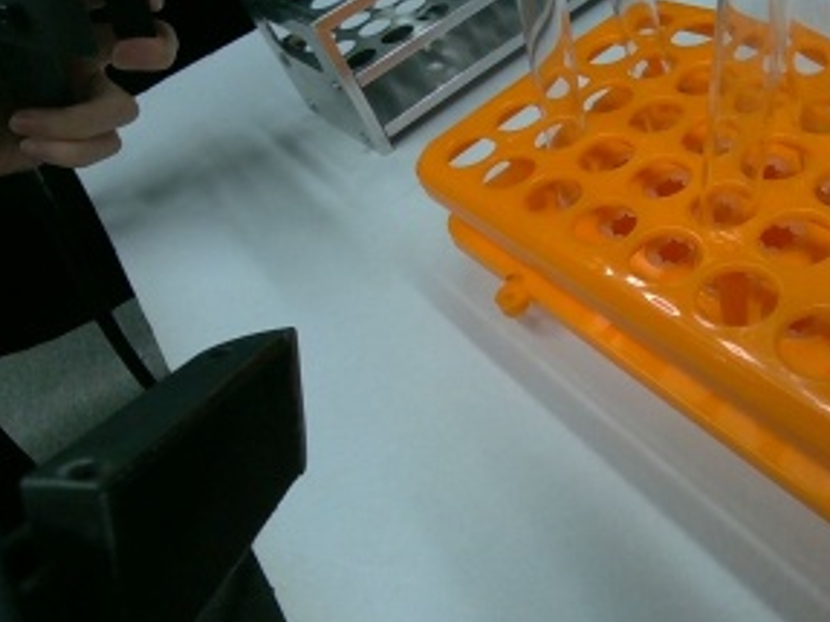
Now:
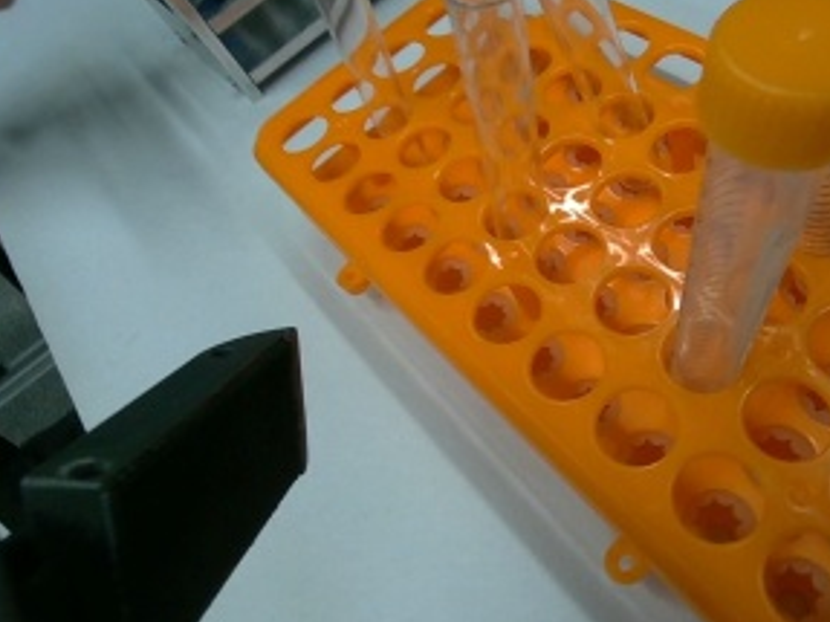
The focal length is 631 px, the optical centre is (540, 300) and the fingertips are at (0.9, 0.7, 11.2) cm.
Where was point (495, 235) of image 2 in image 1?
[705, 226]
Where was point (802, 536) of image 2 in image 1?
out of view
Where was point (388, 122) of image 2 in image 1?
[561, 137]
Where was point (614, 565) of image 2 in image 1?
out of view
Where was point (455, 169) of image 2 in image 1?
[650, 167]
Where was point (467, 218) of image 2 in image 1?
[669, 211]
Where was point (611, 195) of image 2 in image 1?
out of view
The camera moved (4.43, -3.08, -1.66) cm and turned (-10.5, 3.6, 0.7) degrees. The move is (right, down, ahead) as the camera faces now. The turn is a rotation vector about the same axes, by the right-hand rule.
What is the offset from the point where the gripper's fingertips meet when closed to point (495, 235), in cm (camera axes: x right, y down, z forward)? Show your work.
Same point in image 1: (705, 226)
Lens distortion: small
Corrected for the turn = (705, 226) rotated by (10.5, -3.6, -0.7) degrees = (667, 105)
Shift in x = 667 - 495 = 172 px
Pixels from centre = 667 - 540 = 127 px
Depth = (focal length * move right - pixels from centre * move ahead) / shift = (631 * 4.43 - 127 * (-1.66)) / 172 = (2795.33 - (-210.82)) / 172 = 3006.15 / 172 = 17.5 cm
Right of the camera = (x - centre x) * depth / focal length = (495 - 540) * 17.5 / 631 = -1.2 cm
Down from the camera = (y - centre y) * depth / focal length = (235 - 300) * 17.5 / 631 = -1.8 cm
Offset = (right, down, depth) - fingertips = (-1.2, -1.8, 17.5) - (0.9, 0.7, 11.2) = (-2.1, -2.5, 6.3) cm
Is that point where the fingertips would close? no
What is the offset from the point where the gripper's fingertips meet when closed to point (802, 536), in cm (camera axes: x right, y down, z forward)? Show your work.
Same point in image 1: out of view, so can't triangulate
Depth by eye ~ 12.2 cm
Right of the camera = (x - centre x) * depth / focal length = (802 - 540) * 12.2 / 631 = 5.1 cm
Down from the camera = (y - centre y) * depth / focal length = (536 - 300) * 12.2 / 631 = 4.6 cm
Offset = (right, down, depth) - fingertips = (5.1, 4.6, 12.2) - (0.9, 0.7, 11.2) = (4.2, 3.9, 1.0) cm
Is that point where the fingertips would close? no
